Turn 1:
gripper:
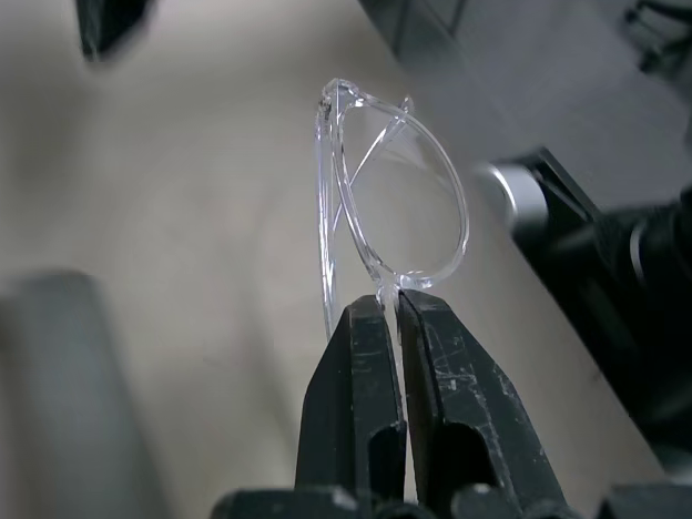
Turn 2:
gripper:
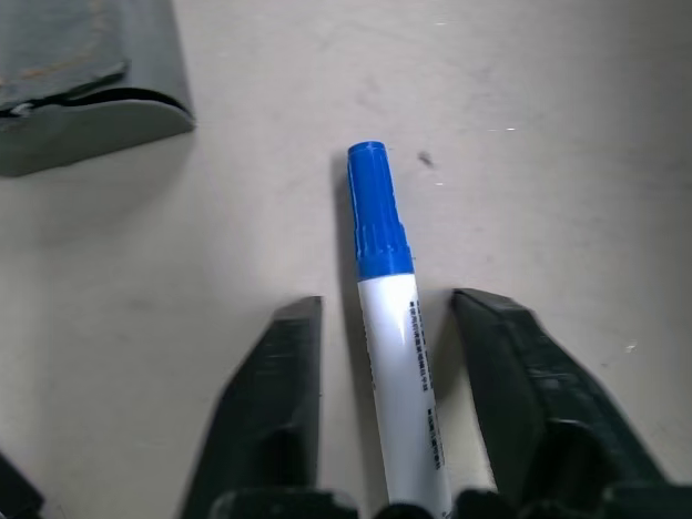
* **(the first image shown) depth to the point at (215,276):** 14.8 centimetres
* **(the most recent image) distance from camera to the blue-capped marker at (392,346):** 9.8 centimetres
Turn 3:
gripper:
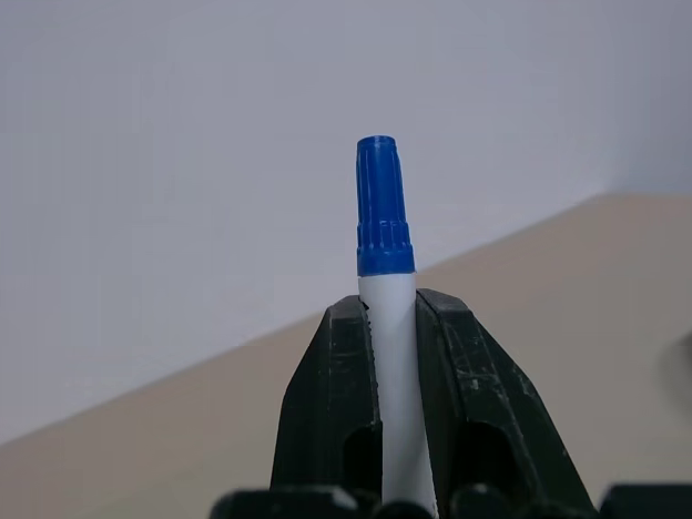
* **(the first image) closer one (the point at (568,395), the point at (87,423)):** The point at (87,423)
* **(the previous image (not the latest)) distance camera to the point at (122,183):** 11.6 centimetres
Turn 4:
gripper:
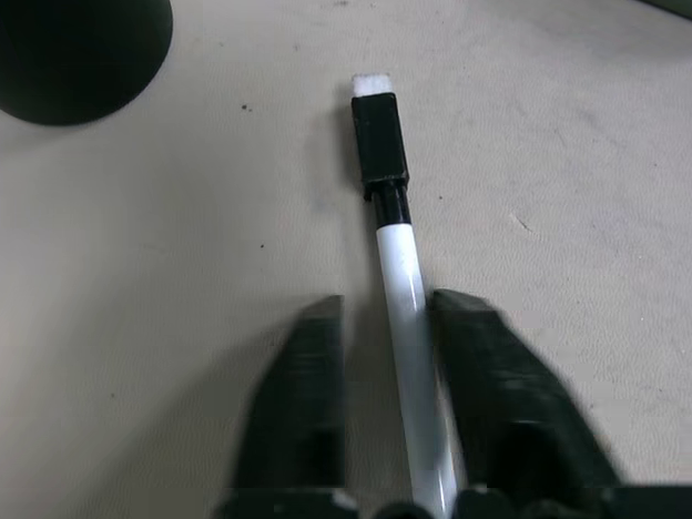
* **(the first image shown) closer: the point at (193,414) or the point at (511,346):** The point at (193,414)
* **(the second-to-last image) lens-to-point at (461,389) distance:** 6.3 centimetres
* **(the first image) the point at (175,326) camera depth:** 13.8 centimetres
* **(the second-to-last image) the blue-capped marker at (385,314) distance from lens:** 9.1 centimetres
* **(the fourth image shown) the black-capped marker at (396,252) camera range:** 10.6 centimetres
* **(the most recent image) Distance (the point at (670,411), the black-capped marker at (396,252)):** 7.7 centimetres
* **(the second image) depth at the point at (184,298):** 11.1 centimetres
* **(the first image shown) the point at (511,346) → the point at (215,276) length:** 10.5 centimetres
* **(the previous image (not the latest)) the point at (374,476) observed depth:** 6.0 centimetres
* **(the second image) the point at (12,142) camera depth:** 10.6 centimetres
